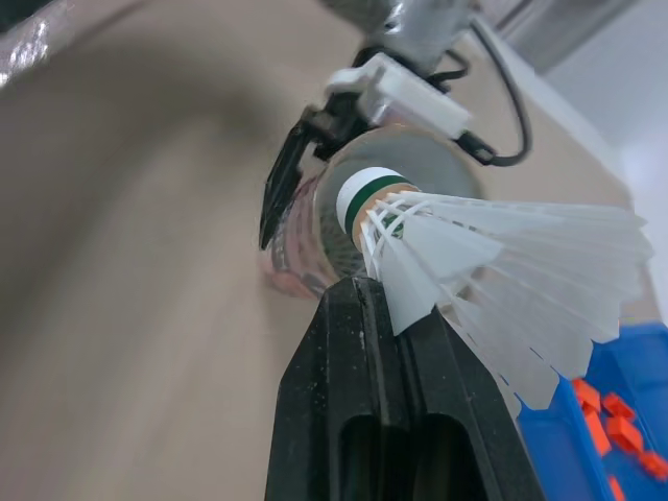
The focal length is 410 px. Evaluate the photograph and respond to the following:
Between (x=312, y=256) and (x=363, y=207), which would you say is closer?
(x=363, y=207)

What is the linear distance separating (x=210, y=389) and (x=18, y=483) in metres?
0.083

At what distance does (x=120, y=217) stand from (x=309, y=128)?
11.6 cm

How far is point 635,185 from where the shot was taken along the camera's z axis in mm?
674

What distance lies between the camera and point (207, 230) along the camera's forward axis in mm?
250

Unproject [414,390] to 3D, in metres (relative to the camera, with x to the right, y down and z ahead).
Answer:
(0.011, 0.021, 0.060)

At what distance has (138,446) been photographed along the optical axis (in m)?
0.188

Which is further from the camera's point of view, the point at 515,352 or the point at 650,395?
the point at 650,395

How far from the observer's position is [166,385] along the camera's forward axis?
20.5 cm

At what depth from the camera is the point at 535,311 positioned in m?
0.091

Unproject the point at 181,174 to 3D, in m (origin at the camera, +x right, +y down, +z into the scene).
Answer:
(-0.098, -0.048, 0.255)

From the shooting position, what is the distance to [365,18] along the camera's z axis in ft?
0.807

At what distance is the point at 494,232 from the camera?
0.087 m

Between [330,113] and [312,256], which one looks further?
[330,113]

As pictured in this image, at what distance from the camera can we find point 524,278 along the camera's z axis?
9.0cm

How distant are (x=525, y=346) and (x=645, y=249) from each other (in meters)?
0.032

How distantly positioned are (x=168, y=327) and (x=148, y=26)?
21.6cm

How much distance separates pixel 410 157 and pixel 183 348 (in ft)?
0.510

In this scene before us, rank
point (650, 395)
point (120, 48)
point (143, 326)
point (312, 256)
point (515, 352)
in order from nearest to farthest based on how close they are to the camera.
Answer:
point (515, 352)
point (312, 256)
point (143, 326)
point (120, 48)
point (650, 395)

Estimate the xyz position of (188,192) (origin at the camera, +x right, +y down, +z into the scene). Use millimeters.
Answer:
(-92, -36, 253)

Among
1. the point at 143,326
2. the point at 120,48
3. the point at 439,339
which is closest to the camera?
the point at 439,339

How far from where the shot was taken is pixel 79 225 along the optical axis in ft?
0.698

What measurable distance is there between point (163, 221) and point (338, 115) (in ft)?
0.387
